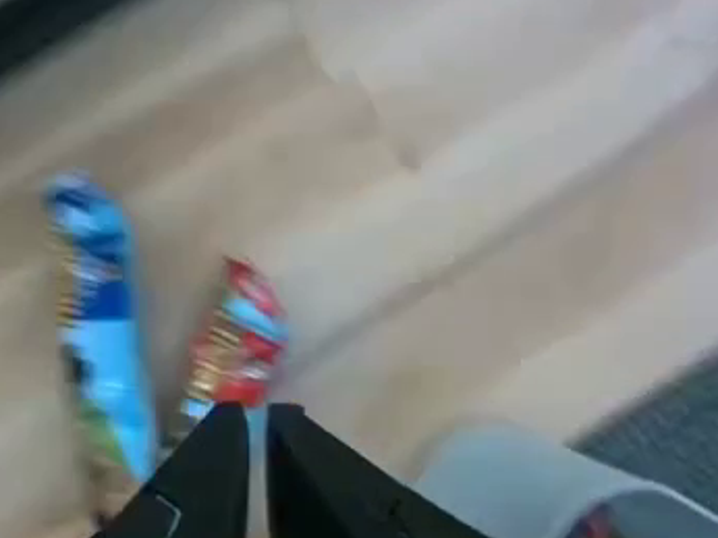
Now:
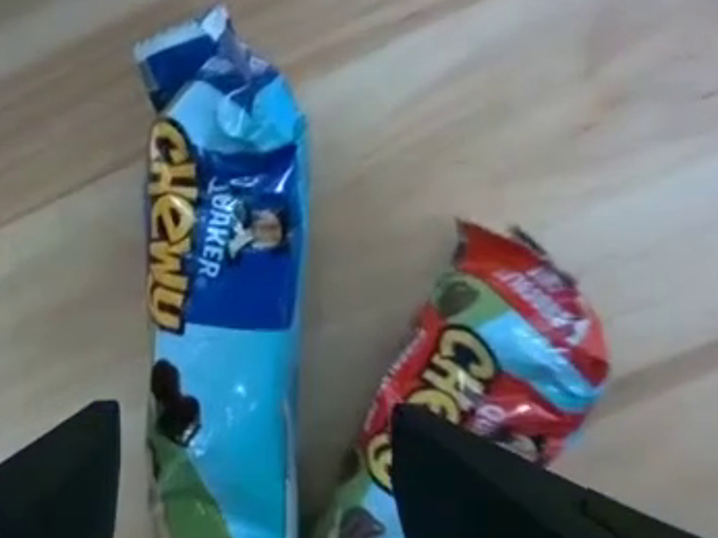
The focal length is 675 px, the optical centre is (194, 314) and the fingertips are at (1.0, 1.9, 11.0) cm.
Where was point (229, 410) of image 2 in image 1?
[107, 364]
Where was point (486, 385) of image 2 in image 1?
[240, 338]
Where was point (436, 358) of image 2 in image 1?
[215, 328]
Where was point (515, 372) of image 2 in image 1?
[251, 328]
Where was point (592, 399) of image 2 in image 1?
[284, 335]
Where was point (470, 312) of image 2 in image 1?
[227, 302]
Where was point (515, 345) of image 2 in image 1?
[250, 316]
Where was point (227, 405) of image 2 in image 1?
[105, 362]
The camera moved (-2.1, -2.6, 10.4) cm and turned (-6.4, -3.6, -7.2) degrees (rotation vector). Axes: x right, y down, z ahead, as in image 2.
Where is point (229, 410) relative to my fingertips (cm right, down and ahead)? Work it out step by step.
In image 1: (107, 364)
Lens distortion: small
Without the rotation = (107, 364) rotated by (6.4, 3.6, 7.2) degrees = (149, 280)
Shift in y = 280 - 410 = -130 px
Pixels from centre = 280 - 314 = -34 px
Depth = (focal length * move down - pixels from centre * move ahead) / shift = (675 * (-2.6) - (-34) * 10.4) / (-130) = (-1755 - (-353.6)) / (-130) = -1401.4 / (-130) = 10.8 cm
Right of the camera = (x - centre x) * depth / focal length = (229 - 194) * 10.8 / 675 = 0.6 cm
Down from the camera = (y - centre y) * depth / focal length = (410 - 314) * 10.8 / 675 = 1.5 cm
Offset = (right, down, depth) - fingertips = (0.6, 1.5, 10.8) - (1.0, 1.9, 11.0) = (-0.4, -0.4, -0.2) cm
Would closing now pinch that exact spot? yes
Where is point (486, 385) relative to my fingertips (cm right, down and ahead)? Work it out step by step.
In image 1: (240, 338)
Lens distortion: small
Without the rotation = (240, 338) rotated by (6.4, 3.6, 7.2) degrees = (284, 271)
Shift in x = 284 - 486 = -202 px
Pixels from centre = 284 - 194 = 90 px
Depth = (focal length * move right - pixels from centre * move ahead) / shift = (675 * (-2.1) - 90 * 10.4) / (-202) = (-1417.5 - 936) / (-202) = -2353.5 / (-202) = 11.7 cm
Right of the camera = (x - centre x) * depth / focal length = (486 - 194) * 11.7 / 675 = 5.1 cm
Down from the camera = (y - centre y) * depth / focal length = (385 - 314) * 11.7 / 675 = 1.2 cm
Offset = (right, down, depth) - fingertips = (5.1, 1.2, 11.7) - (1.0, 1.9, 11.0) = (4.1, -0.7, 0.7) cm
Would closing now pinch that exact spot? maybe
